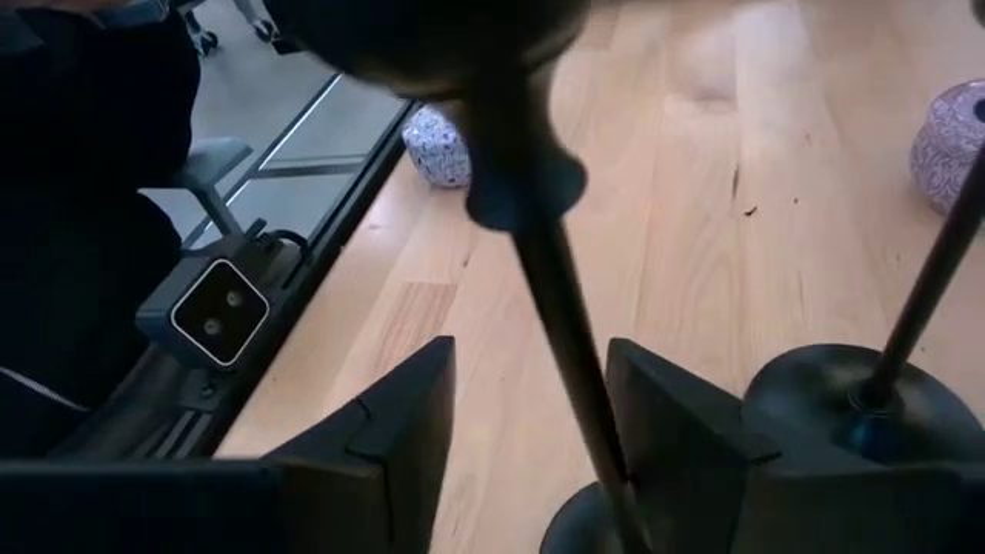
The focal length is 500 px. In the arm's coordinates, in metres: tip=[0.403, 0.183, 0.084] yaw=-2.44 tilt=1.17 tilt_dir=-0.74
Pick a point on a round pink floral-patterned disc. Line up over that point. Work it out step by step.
Round pink floral-patterned disc: at (948, 140)
Spot straight below the gripper: (593, 504)
Offset right in the image: about 0.164 m
Offset up in the image: about 0.117 m
Image right, in the arm's axes = (cos(yaw), sin(yaw)) = (cos(-2.44), sin(-2.44)) = (-0.764, -0.645)
Image up, in the arm's axes = (-sin(yaw), cos(yaw)) = (0.645, -0.764)
Move = offset right * image right + offset up * image up = 0.164 * (-0.764, -0.645) + 0.117 * (0.645, -0.764) = (-0.050, -0.195) m
Goal = tip + move = (0.403, 0.183) + (-0.050, -0.195) = (0.353, -0.012) m
Distance to move = sqrt((-0.050)^2 + (-0.195)^2) = 0.201 m
Lined up to begin with (within 0.02 m)? 0.201 >= 0.02, so no
